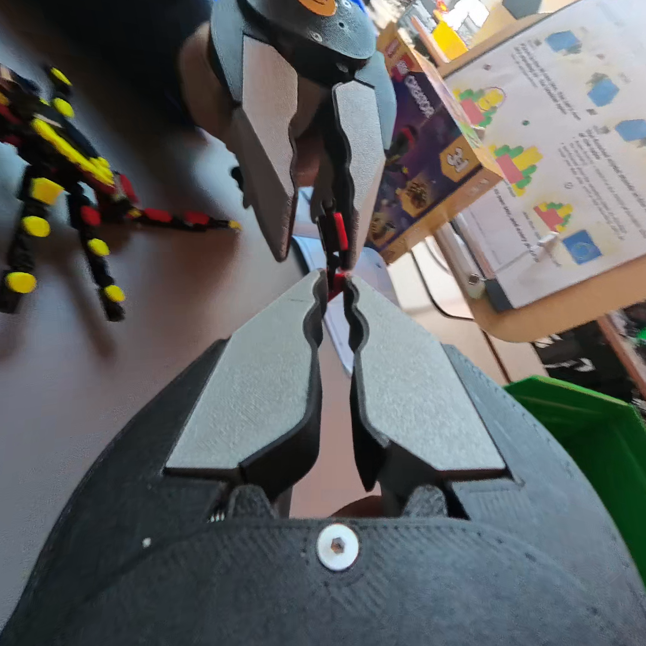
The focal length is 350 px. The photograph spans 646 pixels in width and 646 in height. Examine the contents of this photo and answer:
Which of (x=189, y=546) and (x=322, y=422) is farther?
(x=322, y=422)

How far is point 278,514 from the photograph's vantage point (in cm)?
19.0

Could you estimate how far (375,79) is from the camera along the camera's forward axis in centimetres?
18.0

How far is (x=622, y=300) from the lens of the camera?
30.9 cm

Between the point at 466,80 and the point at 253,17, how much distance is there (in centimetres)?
34.0

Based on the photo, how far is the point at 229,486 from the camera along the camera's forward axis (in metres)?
0.064

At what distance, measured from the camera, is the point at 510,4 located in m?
1.632

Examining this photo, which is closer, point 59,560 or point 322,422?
point 59,560

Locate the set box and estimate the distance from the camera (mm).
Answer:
[423, 147], 311 mm

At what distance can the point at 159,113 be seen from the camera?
27.1 centimetres

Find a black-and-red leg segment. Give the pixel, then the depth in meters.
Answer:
(336, 229), 0.142 meters

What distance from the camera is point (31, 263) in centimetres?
14.6

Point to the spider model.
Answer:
(53,147)

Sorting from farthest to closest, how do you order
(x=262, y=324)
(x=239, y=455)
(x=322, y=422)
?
(x=322, y=422), (x=262, y=324), (x=239, y=455)

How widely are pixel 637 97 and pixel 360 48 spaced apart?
345mm

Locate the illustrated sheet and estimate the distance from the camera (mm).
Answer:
[615,98], 332 mm

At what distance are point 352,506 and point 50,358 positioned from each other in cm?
17.7

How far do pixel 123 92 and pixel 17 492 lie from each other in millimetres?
266

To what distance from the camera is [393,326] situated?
0.334 feet

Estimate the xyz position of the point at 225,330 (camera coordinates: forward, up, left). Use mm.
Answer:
(220, -4, 60)

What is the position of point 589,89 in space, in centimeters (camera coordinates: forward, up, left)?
(34.1, 24.5, -28.0)
